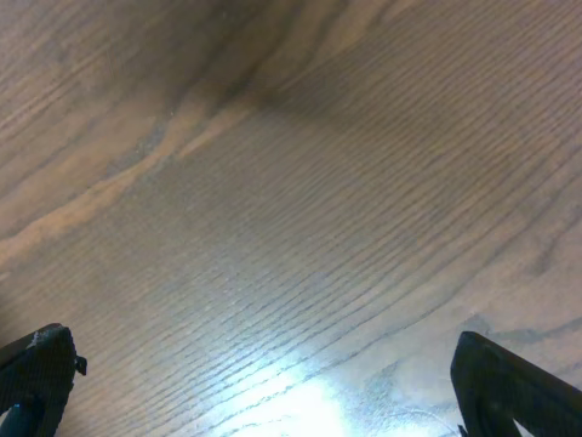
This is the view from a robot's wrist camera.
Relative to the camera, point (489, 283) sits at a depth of 248 millimeters.
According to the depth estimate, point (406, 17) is 240 millimeters from the camera.
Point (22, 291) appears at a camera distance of 248 millimeters.
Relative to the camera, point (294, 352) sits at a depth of 250 millimeters.
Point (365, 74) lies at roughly 242 millimeters from the camera.
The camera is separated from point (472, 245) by 247 millimeters.
